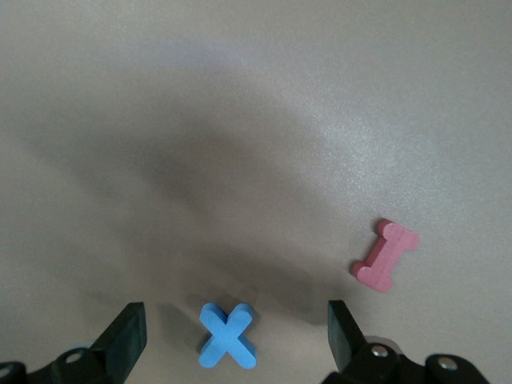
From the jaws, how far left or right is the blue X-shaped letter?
Left: 0.4 cm.
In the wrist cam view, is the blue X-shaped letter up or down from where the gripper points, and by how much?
Down: 0.4 cm.
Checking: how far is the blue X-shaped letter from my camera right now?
Approximately 14.9 cm.
